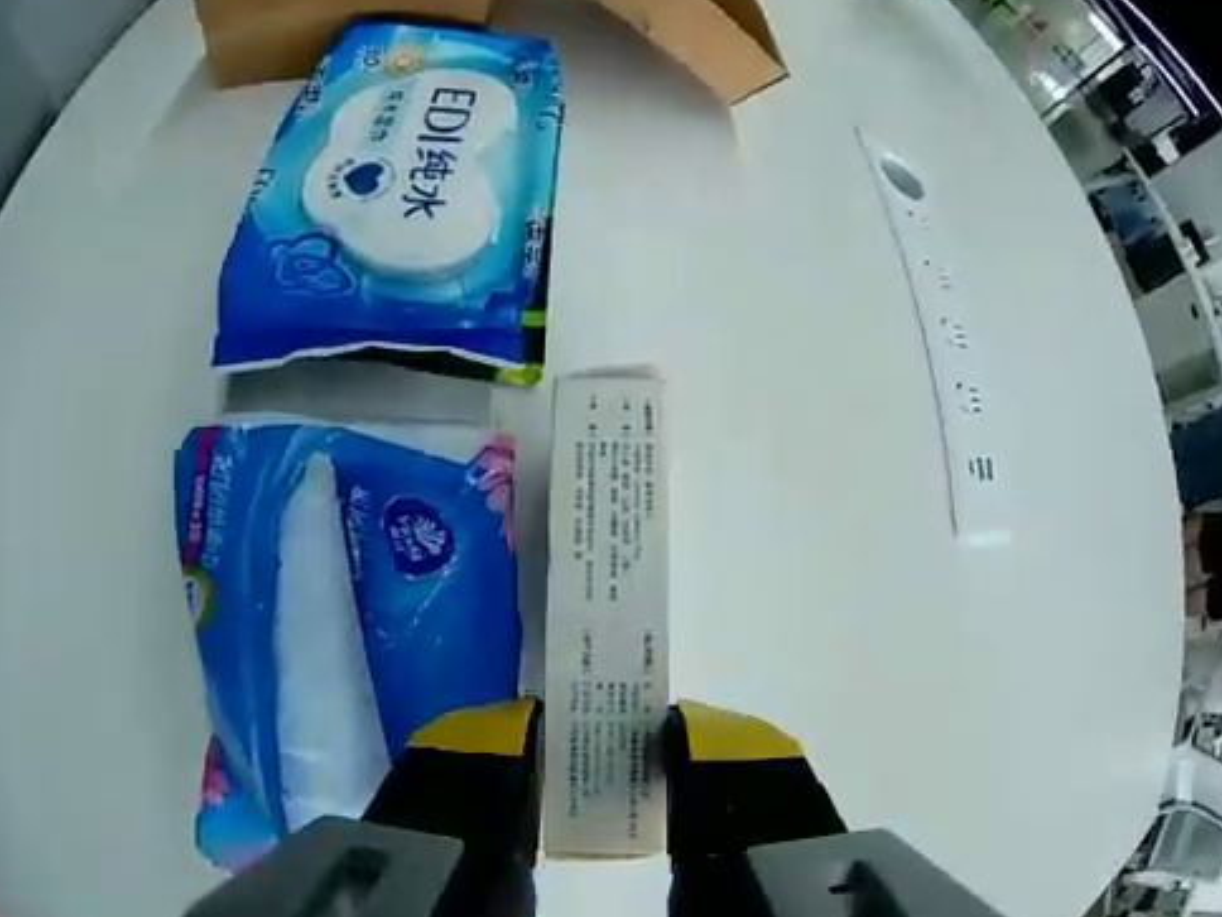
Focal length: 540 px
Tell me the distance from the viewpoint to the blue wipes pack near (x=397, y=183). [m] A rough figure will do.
0.16 meters

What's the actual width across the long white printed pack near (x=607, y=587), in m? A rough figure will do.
0.03 meters

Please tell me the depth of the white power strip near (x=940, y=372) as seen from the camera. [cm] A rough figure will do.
26 centimeters

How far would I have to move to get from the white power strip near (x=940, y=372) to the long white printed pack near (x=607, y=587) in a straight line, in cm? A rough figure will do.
25 centimeters

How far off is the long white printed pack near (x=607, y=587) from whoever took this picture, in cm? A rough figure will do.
12 centimeters

